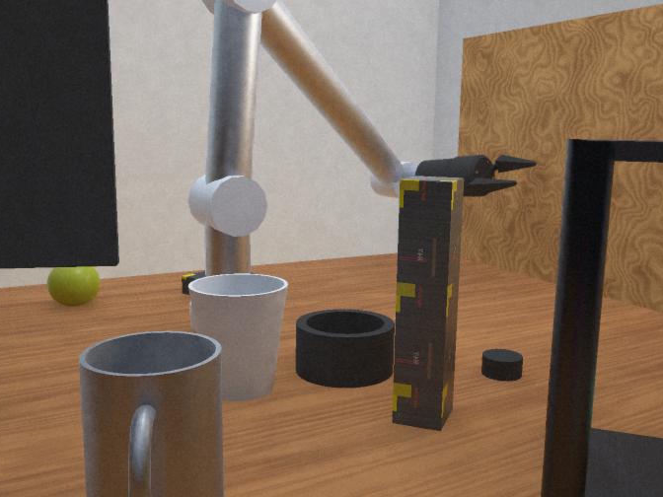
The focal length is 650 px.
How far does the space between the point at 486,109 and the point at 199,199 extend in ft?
2.290

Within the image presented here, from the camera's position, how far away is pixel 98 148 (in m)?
0.416

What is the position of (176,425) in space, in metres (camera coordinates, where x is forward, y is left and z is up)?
(0.340, 0.080, -0.091)

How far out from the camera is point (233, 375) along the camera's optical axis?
555 mm

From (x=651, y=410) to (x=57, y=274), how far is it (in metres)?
0.687

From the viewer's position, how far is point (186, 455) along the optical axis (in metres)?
0.346

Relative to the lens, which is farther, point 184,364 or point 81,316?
point 81,316

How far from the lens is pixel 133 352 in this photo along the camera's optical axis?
397mm

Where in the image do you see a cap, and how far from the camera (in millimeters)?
[501,365], 611 millimeters

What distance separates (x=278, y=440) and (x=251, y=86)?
396 mm

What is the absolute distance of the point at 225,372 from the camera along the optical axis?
1.821 ft

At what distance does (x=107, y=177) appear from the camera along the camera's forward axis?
16.53 inches

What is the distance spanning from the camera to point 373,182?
1.196 metres

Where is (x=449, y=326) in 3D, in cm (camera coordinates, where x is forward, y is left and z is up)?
(50.5, -9.2, -6.1)

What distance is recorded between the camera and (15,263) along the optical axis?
419 millimetres

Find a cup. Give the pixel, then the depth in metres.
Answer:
[242,328], 0.543 metres

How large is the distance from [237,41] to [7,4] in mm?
331

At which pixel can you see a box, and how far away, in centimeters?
(426, 300), 49.5 centimeters
